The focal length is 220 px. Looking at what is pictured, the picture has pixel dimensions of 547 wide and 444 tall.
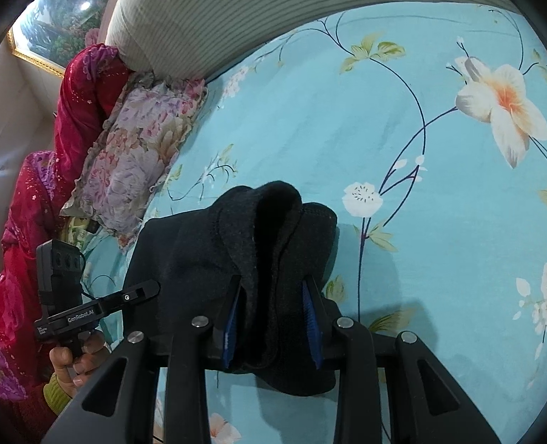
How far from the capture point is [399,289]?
0.119 meters

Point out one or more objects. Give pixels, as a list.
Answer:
- red sequined cloth (43, 161)

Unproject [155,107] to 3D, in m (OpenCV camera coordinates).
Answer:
(-0.268, -0.265, 0.397)

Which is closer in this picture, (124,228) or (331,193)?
(331,193)

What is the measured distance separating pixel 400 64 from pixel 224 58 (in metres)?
0.330

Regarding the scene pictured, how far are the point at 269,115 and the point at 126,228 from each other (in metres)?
0.415

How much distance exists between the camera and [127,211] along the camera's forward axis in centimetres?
41.9

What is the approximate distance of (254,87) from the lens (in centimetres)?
27.1

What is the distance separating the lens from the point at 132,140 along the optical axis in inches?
15.38

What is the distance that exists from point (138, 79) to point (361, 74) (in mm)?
542

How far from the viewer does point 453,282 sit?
0.097 meters

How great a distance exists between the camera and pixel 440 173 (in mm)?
118

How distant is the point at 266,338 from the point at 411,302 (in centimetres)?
9.2

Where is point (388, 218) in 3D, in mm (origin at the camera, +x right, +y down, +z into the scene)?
(80, -3, 137)

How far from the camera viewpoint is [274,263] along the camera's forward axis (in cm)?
10.9

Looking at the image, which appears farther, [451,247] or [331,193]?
[331,193]

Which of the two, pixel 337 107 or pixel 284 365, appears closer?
pixel 284 365

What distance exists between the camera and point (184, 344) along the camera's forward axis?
6.1 cm
